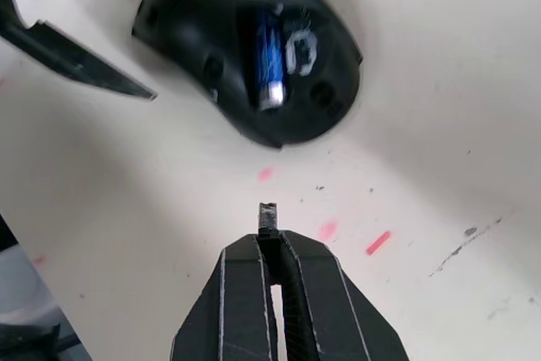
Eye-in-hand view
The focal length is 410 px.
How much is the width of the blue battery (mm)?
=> Maybe 10mm.
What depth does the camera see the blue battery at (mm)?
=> Estimated at 161mm.
